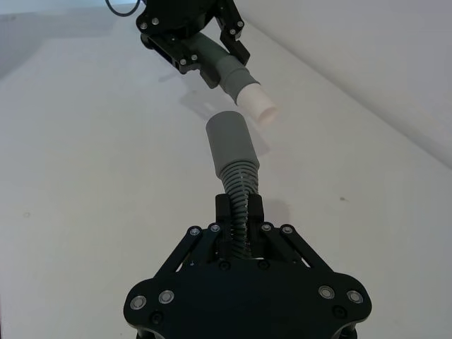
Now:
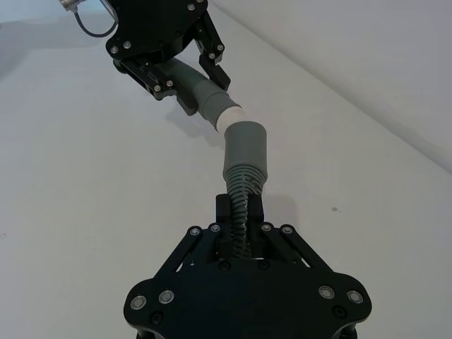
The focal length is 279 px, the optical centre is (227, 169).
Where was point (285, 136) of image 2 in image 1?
[291, 134]
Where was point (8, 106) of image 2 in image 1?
[21, 91]
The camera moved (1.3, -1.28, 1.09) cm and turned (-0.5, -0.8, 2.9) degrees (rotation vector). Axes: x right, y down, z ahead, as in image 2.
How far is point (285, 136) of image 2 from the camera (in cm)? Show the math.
In image 1: (291, 134)
Lens distortion: small
With the camera's turn undone = (291, 134) rotated by (0.5, 0.8, -2.9) degrees = (293, 128)
Parallax in x = 293 − 285 = 8 px, too small to triangulate
Depth by eye ≈ 36.5 cm
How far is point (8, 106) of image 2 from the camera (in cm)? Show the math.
In image 1: (21, 91)
Lens distortion: small
With the camera's turn undone = (21, 91) rotated by (0.5, 0.8, -2.9) degrees = (23, 100)
Parallax in x = 23 − 8 = 15 px
Pixels from centre = 23 − 227 = -204 px
Depth = (focal length × move right − pixels from centre × move ahead) ÷ parallax = (279 × 1.3 − (-204) × 1.09) ÷ 15 = (362.7 − (-222.36)) ÷ 15 = 585.06 ÷ 15 = 39.0 cm
